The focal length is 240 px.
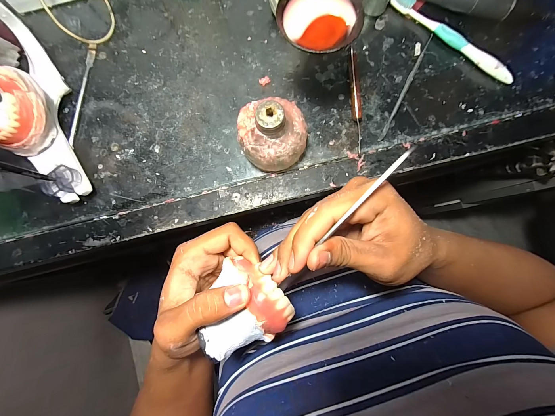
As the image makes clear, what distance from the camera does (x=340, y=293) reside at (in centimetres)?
26.2

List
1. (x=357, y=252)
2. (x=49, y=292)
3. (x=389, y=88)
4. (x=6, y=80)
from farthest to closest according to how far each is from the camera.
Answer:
(x=49, y=292) > (x=389, y=88) > (x=6, y=80) > (x=357, y=252)

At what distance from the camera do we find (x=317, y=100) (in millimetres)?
301

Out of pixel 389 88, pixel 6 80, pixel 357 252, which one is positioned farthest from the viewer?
pixel 389 88

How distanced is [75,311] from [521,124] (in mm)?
1121

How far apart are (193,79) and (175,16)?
9.4cm

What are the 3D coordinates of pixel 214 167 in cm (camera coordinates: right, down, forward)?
(-7.8, -5.0, 29.4)

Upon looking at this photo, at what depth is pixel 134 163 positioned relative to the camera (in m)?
0.294

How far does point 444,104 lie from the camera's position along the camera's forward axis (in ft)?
0.979

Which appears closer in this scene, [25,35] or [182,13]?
[25,35]

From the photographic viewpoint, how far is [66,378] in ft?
2.274

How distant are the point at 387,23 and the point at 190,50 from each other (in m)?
0.263

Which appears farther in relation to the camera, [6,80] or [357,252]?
[6,80]

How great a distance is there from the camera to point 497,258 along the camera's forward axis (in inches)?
9.68

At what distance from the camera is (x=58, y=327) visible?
699mm

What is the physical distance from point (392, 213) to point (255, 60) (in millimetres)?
263

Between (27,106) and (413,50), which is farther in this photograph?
(413,50)

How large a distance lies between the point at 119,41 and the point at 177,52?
7.8 cm

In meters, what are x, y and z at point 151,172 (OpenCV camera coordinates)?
(-0.155, -0.043, 0.293)

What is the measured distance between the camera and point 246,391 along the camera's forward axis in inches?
8.53

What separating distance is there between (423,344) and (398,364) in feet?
0.097

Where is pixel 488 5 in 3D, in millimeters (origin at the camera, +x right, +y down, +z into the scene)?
(253, -243, 285)

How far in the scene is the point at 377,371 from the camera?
0.637 feet
